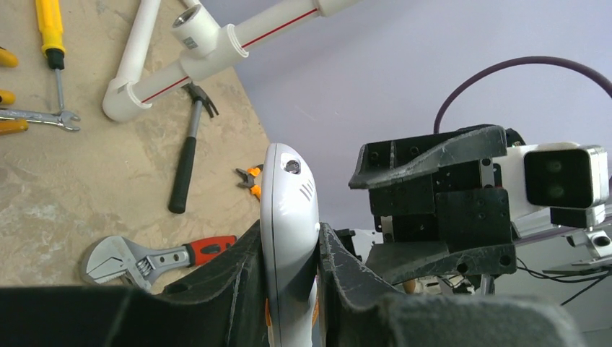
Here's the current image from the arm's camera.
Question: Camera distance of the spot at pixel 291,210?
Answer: 9.8 centimeters

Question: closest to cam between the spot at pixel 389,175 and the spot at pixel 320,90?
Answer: The spot at pixel 389,175

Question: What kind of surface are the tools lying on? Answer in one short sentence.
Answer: The tools are lying on a tan, worn-looking flat surface.

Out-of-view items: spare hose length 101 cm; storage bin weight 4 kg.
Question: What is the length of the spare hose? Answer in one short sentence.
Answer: The spare hose is 101 cm long.

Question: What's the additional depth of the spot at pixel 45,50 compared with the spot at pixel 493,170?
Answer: 7.4 centimeters

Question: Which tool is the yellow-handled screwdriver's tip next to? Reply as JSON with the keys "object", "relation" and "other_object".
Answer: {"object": "yellow-handled screwdriver", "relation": "next to", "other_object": "wrench"}

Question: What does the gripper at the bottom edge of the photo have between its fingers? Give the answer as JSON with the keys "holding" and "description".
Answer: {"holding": true, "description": "a long white object with a rounded end"}

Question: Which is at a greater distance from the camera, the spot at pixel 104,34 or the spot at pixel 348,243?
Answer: The spot at pixel 348,243

